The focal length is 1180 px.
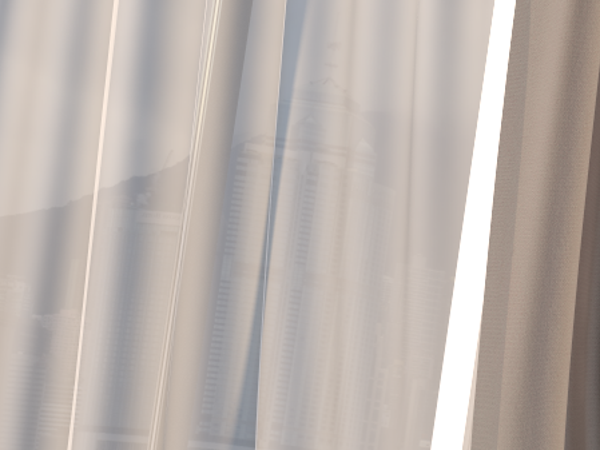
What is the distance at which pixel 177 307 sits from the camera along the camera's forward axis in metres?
2.48

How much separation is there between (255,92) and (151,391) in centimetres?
63

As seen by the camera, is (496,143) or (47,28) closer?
(47,28)

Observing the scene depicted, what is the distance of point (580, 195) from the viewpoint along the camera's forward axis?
9.05 ft

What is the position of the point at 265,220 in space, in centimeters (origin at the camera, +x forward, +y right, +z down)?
(247, -7, -1)

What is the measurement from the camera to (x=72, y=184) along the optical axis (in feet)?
7.49

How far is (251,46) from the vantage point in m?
2.44

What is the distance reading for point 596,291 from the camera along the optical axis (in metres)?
2.76

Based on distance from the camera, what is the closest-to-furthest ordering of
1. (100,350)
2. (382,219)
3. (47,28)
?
1. (47,28)
2. (100,350)
3. (382,219)

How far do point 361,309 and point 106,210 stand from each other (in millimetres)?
615

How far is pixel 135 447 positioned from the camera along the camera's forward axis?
94.3 inches

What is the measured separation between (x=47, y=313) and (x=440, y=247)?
91cm

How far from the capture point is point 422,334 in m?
2.75

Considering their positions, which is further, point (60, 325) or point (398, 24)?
point (398, 24)

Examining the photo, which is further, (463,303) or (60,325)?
(463,303)

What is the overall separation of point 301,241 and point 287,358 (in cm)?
26

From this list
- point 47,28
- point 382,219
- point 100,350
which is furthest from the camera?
point 382,219

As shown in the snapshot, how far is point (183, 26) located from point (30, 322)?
2.11ft

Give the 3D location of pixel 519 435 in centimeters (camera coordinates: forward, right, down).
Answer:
(281, 53, 51)

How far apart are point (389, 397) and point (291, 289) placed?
1.14 feet

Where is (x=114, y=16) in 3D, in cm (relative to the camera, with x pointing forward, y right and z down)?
(229, -35, -40)

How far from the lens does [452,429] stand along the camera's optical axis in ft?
9.15

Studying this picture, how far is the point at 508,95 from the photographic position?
273 centimetres
